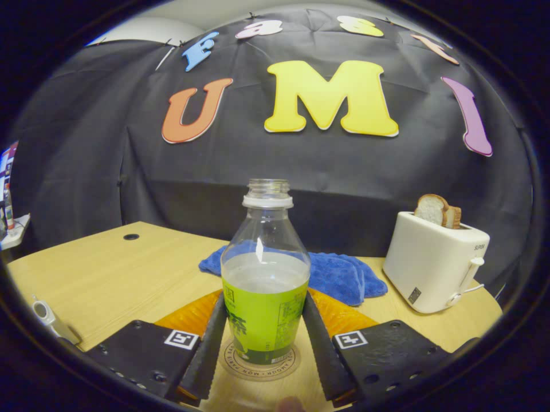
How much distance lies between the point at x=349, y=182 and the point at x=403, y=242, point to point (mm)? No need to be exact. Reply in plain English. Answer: The Euclidean distance from the point at x=349, y=182 to the point at x=403, y=242 measures 198mm.
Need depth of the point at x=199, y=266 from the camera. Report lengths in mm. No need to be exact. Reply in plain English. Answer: The range from the camera to the point at x=199, y=266 is 340mm.
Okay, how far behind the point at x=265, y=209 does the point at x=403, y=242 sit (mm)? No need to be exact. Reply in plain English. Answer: The point at x=403, y=242 is farther from the camera than the point at x=265, y=209 by 184mm.
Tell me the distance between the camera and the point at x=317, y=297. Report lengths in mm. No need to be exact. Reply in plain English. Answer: The estimated depth of the point at x=317, y=297 from the camera is 116mm.
